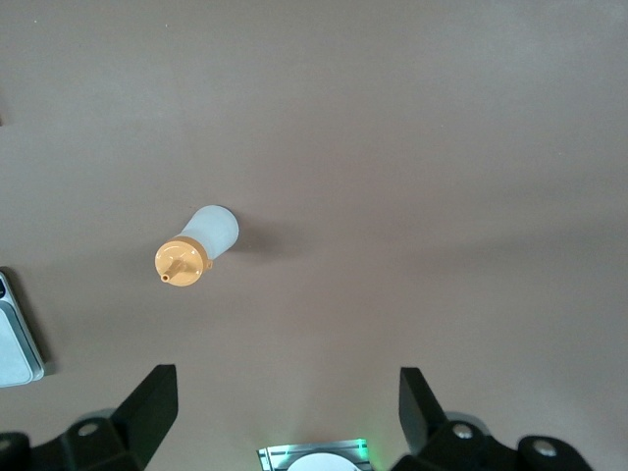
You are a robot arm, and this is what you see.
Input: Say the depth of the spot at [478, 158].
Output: From the viewpoint of this photo, the spot at [478, 158] is 0.521 metres away.
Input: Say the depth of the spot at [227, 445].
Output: From the viewpoint of this photo, the spot at [227, 445] is 0.685 metres away.
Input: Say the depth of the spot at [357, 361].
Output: From the viewpoint of this photo, the spot at [357, 361] is 0.622 metres away.
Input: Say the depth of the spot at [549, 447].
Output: From the viewpoint of this photo, the spot at [549, 447] is 0.094 metres away.
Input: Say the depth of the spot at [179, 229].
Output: From the viewpoint of this photo, the spot at [179, 229] is 0.571 metres away.
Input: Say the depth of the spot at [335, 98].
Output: From the viewpoint of this photo, the spot at [335, 98] is 0.508 metres away.
